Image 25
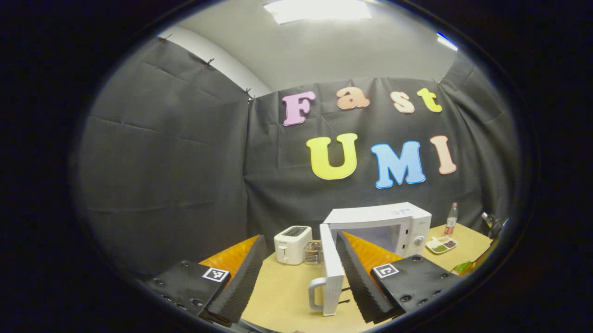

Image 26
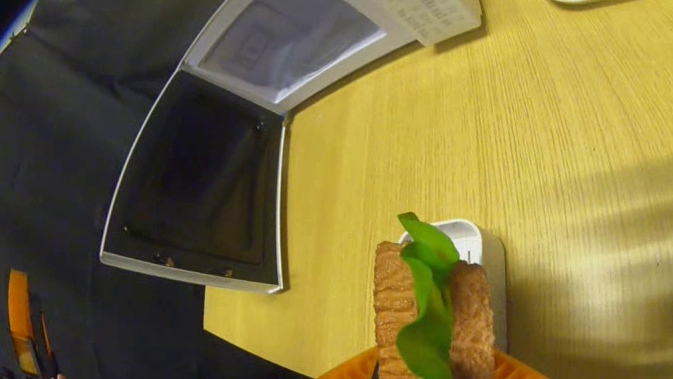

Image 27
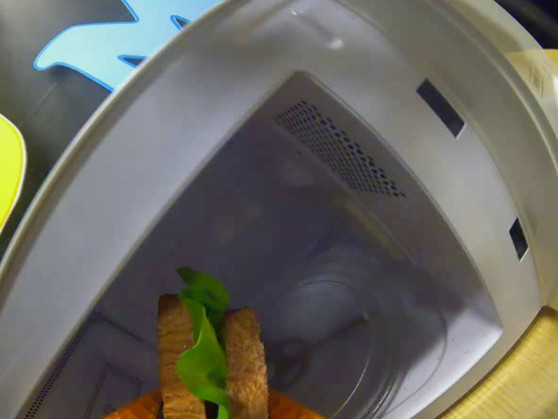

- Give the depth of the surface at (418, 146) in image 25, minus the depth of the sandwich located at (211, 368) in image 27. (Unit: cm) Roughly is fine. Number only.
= 69
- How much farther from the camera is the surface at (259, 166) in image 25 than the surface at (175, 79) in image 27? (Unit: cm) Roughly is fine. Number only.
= 105
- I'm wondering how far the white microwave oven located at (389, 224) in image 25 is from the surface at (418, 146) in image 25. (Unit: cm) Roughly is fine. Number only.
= 75
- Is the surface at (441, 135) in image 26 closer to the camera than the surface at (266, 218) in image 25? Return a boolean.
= true
